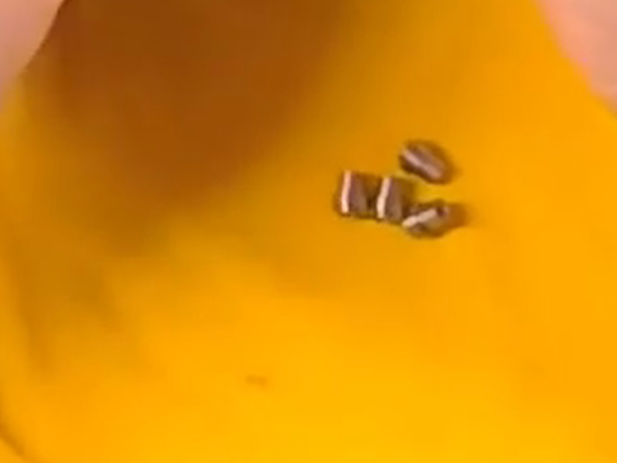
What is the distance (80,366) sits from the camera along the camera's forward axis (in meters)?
0.278

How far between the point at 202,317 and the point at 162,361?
0.013 m

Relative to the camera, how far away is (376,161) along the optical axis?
0.947 feet

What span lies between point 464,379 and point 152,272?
0.240ft

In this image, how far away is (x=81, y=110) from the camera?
0.283 m

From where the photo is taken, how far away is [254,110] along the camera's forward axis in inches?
11.27

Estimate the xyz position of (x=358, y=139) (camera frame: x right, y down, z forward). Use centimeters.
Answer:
(1.1, -2.0, 28.9)

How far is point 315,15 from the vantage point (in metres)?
0.289

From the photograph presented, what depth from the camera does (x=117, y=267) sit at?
280 millimetres

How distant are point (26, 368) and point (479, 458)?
0.331 feet

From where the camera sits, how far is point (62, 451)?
278mm

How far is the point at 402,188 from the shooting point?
0.289 m

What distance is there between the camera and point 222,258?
0.283 meters

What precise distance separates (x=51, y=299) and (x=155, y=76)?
0.176 ft

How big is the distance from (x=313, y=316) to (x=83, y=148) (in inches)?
2.45

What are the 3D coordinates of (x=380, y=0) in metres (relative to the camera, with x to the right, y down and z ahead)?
(0.016, -0.052, 0.290)

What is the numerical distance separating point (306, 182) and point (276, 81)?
2.3 centimetres

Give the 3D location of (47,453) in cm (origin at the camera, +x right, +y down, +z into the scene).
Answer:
(-5.5, 4.7, 27.7)
